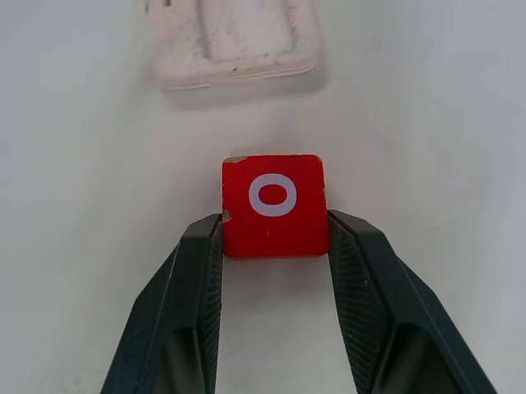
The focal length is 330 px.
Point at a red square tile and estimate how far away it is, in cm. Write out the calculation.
Pixel: (273, 206)
Endpoints: (222, 207), (326, 205)
Apparent span = √((326 - 222)² + (207 - 205)²) = 104 px
Actual span ≈ 3.1 cm
Depth = focal length × actual span / apparent span = 330 × 3.1 / 104 = 9.8 cm
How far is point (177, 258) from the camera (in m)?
0.071
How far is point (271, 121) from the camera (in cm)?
12.7
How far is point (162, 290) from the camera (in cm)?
6.5
